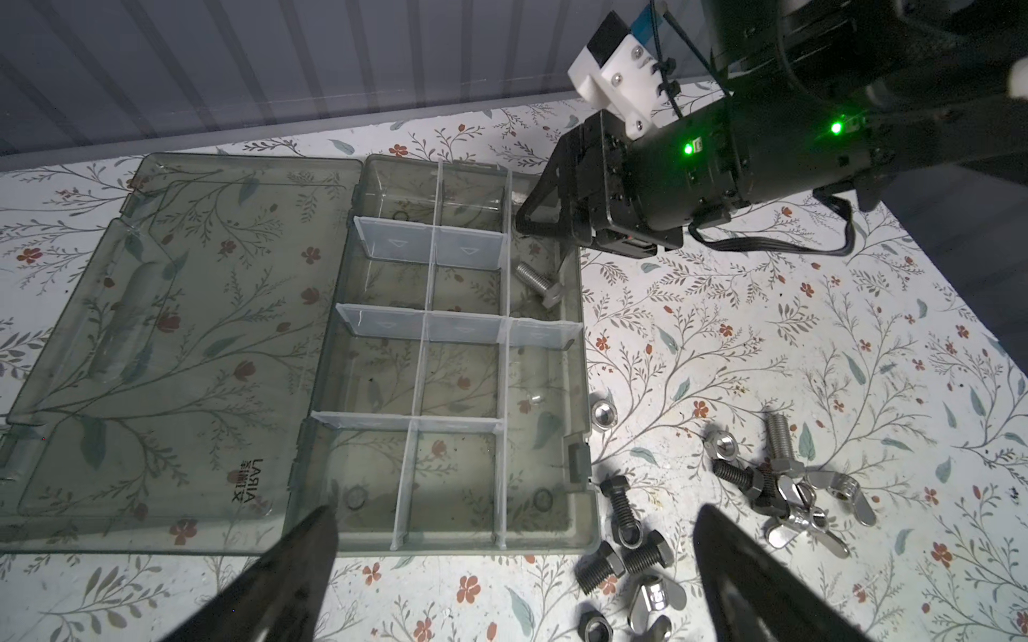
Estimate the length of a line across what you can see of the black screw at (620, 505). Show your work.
Actual span ≈ 5.4 cm
Edge pixels: (611, 477), (635, 547)
Span in pixels = √((635 - 611)² + (547 - 477)²) = 74 px
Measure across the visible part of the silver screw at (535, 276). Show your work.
Actual span ≈ 5.0 cm
Edge pixels: (522, 262), (559, 302)
Span in pixels = √((559 - 522)² + (302 - 262)²) = 54 px
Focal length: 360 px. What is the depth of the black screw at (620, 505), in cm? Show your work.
Distance from the camera = focal length · actual span / span in pixels = 360 · 5.4 / 74 = 26.3 cm
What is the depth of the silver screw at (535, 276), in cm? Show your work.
Distance from the camera = focal length · actual span / span in pixels = 360 · 5.0 / 54 = 33.3 cm
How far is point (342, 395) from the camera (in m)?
0.291
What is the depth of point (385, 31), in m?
0.373
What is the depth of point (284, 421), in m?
0.279
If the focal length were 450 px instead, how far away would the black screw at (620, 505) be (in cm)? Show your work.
Distance from the camera = focal length · actual span / span in pixels = 450 · 5.4 / 74 = 32.8 cm
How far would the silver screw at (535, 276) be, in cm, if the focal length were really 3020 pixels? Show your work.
Distance from the camera = focal length · actual span / span in pixels = 3020 · 5.0 / 54 = 279.6 cm
